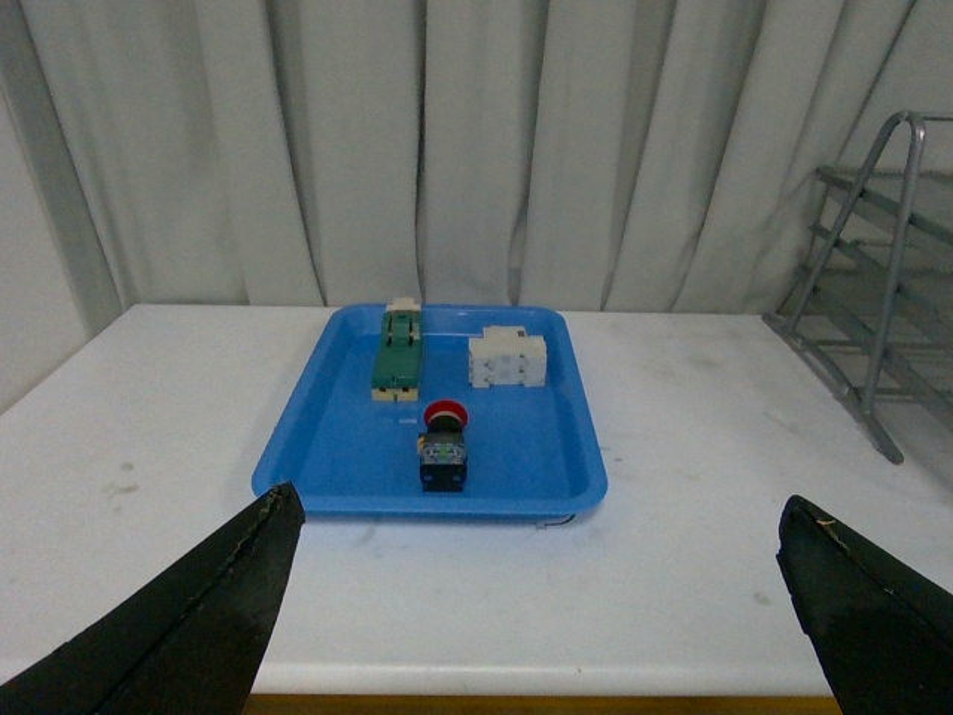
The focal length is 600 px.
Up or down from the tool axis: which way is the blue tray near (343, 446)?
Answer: Down.
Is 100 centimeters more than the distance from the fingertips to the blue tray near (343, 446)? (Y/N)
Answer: Y.
